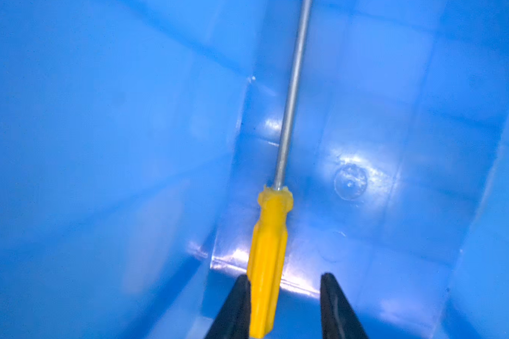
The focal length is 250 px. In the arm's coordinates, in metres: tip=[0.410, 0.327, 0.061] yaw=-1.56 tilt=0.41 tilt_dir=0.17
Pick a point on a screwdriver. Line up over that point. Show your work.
Screwdriver: at (268, 259)
Where the gripper would land: (272, 250)
Error right in the image ~ -0.002 m
Error up in the image ~ -0.004 m
Image right, in the arm's axes = (cos(yaw), sin(yaw)) = (cos(-1.56), sin(-1.56)) = (0.011, -1.000)
Image up, in the arm's axes = (-sin(yaw), cos(yaw)) = (1.000, 0.011)
Move = error right * image right + error up * image up = -0.002 * (0.011, -1.000) + (-0.004) * (1.000, 0.011) = (-0.004, 0.002) m
Goal = tip + move = (0.410, 0.327) + (-0.004, 0.002) = (0.406, 0.329) m
Length of the move = sqrt((-0.004)**2 + 0.002**2) = 0.004 m
Lined up to begin with (within 0.02 m)? 0.004 < 0.02, so yes
